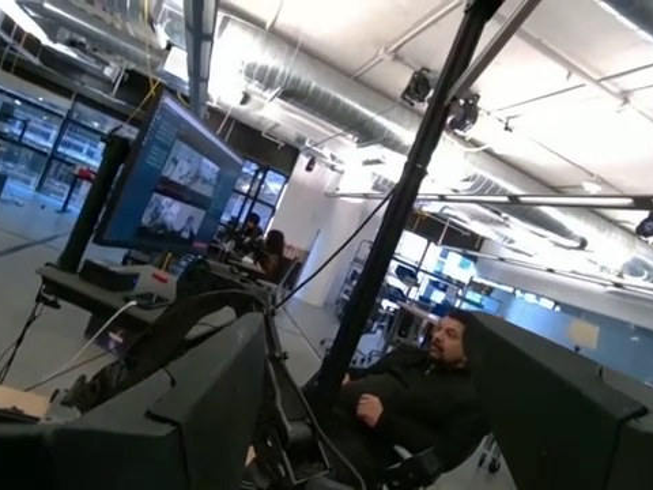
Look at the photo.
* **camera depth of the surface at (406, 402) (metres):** 1.76
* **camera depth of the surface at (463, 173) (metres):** 5.02
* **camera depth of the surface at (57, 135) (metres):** 5.47
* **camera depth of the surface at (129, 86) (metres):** 5.62
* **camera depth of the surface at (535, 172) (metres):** 5.03
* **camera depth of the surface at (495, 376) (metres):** 0.09
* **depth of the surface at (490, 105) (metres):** 4.10
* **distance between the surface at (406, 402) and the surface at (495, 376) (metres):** 1.80
